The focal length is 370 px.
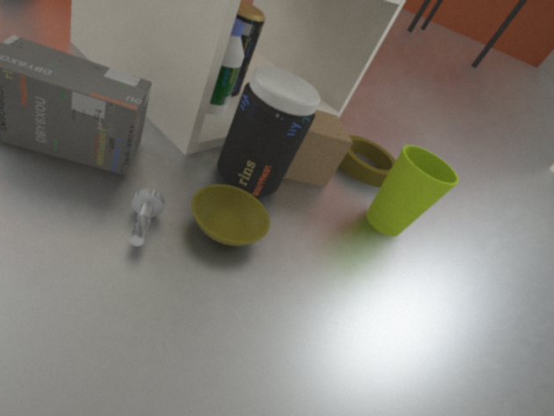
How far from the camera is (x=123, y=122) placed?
328 mm

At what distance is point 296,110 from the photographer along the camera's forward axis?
0.356 meters

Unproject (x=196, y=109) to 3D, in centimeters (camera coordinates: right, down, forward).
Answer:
(-8.8, -10.8, 39.6)

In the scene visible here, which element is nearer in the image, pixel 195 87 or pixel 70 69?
pixel 70 69

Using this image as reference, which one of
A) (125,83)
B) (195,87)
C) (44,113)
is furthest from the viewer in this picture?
(195,87)

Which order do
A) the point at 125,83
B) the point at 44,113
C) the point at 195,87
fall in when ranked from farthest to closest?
the point at 195,87
the point at 125,83
the point at 44,113

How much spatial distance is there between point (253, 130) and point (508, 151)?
35.22 inches

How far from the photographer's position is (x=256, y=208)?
0.384m

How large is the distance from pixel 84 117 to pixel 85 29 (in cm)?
24.7

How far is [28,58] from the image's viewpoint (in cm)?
31.4

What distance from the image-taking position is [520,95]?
1.810m

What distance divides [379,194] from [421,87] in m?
0.832

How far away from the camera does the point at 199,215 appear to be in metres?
0.355

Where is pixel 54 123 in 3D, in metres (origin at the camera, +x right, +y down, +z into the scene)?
(-0.203, -0.077, 0.325)

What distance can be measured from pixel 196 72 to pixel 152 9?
9.0cm

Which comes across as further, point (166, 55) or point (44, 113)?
point (166, 55)

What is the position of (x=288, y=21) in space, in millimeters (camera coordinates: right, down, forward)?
(21, -354, 694)

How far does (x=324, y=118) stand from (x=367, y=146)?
0.534 ft

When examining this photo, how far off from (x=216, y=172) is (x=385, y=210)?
0.211 m

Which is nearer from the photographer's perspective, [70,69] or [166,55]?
[70,69]

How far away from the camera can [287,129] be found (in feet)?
1.198

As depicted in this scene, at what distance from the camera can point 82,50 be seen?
1.664 feet

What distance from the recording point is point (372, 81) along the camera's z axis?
0.984 metres
